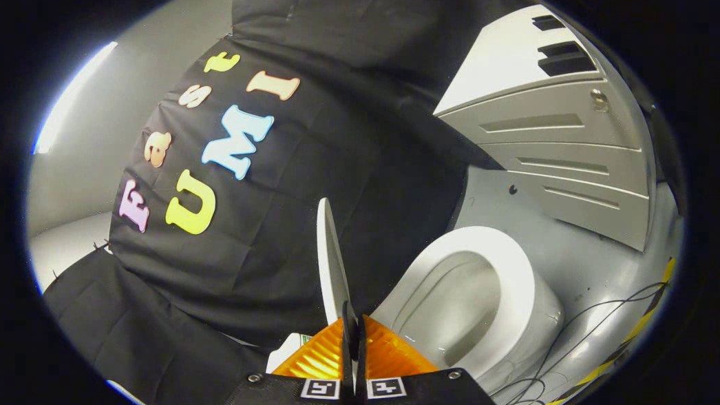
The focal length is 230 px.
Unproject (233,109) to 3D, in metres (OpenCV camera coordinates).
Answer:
(-0.626, -0.562, 0.925)

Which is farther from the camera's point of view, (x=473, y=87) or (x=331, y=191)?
(x=331, y=191)

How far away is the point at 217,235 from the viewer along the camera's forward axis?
89.4 cm

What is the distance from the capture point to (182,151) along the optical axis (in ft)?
2.833

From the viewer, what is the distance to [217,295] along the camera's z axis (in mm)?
870

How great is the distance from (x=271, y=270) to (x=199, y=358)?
706 mm

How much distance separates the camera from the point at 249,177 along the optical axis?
0.940m

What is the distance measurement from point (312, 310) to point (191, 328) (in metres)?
0.715

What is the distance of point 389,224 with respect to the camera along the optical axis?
41.93 inches

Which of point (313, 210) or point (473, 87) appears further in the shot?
point (313, 210)

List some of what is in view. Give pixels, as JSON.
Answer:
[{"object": "toilet seat", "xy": [511, 257]}, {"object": "floor", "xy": [600, 264]}, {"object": "toilet lid", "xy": [332, 264]}, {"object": "open toilet bowl", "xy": [456, 304]}]

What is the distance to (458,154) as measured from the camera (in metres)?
1.112

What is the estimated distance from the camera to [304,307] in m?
0.968

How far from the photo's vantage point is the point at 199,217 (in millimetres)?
877

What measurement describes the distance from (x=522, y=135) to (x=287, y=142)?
932mm

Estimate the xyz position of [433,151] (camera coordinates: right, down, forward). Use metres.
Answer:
(0.387, -0.318, 1.131)

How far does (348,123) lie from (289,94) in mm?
359

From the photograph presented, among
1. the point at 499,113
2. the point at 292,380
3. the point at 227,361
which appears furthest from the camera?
the point at 227,361
